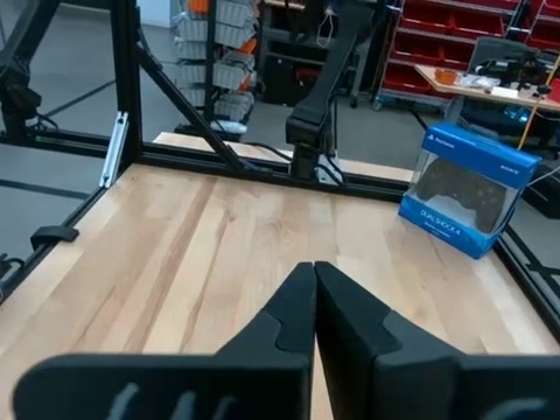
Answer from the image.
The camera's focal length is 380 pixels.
* **the point at 177,100/the point at 152,124 farther from lens:** The point at 152,124.
* **the blue game-controller box at 468,193 depth estimate:** 0.65 metres.
* **measured depth of the point at 224,230:** 0.63 metres.
* **distance camera to the point at 0,114:** 2.88 metres.
